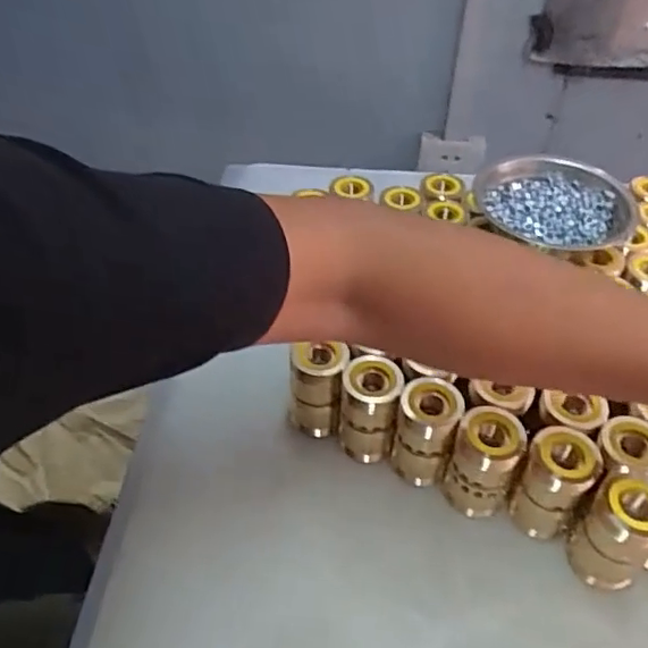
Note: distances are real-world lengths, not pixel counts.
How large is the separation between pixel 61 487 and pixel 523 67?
73.8cm

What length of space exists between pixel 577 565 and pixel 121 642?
0.28 metres

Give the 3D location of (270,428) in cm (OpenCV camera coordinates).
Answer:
(-4.0, 7.8, 48.0)

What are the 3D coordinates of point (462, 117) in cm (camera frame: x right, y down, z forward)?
(19.6, -29.2, 90.2)

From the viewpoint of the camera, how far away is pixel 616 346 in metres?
0.31

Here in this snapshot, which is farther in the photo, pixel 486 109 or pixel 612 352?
pixel 486 109

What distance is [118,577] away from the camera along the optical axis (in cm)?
39.9

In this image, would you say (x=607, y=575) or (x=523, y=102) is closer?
(x=607, y=575)

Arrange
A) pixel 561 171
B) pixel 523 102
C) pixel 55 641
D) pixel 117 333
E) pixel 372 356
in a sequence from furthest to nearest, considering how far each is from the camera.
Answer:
pixel 523 102 > pixel 561 171 > pixel 55 641 > pixel 372 356 > pixel 117 333

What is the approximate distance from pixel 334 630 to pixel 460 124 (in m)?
0.73

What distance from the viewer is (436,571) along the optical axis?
1.336 feet

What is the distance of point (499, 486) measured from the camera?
16.11 inches

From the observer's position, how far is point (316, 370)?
1.410ft

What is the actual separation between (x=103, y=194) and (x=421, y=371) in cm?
25.0

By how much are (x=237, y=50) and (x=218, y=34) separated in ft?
0.10

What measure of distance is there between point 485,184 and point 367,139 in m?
0.29

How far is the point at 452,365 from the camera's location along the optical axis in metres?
0.34

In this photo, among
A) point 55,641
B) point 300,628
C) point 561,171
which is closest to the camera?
point 300,628

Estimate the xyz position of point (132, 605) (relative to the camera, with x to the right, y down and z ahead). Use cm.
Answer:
(-11.4, 16.8, 38.7)

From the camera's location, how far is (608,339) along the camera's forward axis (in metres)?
0.30

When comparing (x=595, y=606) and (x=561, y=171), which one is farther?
(x=561, y=171)

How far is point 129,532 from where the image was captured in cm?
42.0

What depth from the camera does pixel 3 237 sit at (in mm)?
262
